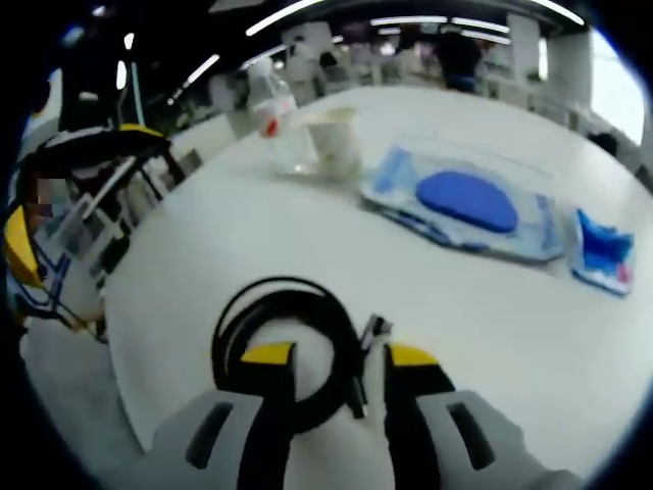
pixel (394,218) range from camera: 196 mm
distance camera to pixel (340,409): 103 mm
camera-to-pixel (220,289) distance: 183 mm
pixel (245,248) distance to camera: 212 mm
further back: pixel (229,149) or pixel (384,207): pixel (229,149)
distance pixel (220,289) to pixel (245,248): 51 mm
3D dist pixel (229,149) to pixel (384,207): 525 mm
